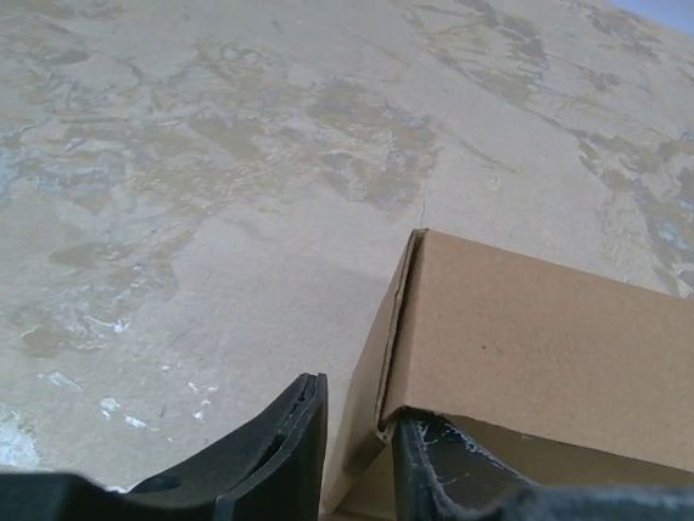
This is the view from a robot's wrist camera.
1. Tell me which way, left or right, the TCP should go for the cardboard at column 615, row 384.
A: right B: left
A: right
